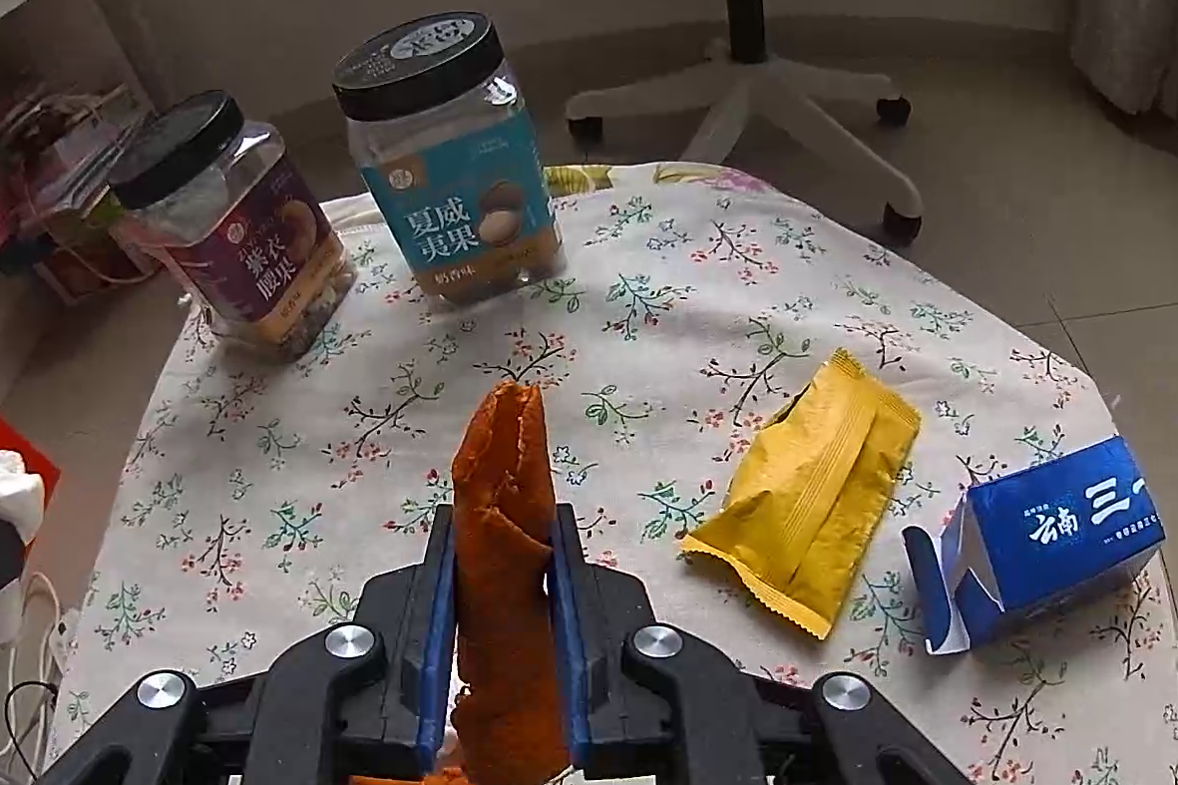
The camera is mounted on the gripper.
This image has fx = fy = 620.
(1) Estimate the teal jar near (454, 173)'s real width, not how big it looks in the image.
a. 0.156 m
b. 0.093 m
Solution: b
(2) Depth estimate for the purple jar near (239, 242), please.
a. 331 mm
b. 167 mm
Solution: a
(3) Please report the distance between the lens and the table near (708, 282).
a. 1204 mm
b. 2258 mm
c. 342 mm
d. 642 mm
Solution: c
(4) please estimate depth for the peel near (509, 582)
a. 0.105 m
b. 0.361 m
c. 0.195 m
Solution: a
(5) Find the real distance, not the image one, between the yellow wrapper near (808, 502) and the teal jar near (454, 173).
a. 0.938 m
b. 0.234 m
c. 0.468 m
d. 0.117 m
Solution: b
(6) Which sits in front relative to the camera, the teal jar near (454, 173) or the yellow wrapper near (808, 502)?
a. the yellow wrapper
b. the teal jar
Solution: a
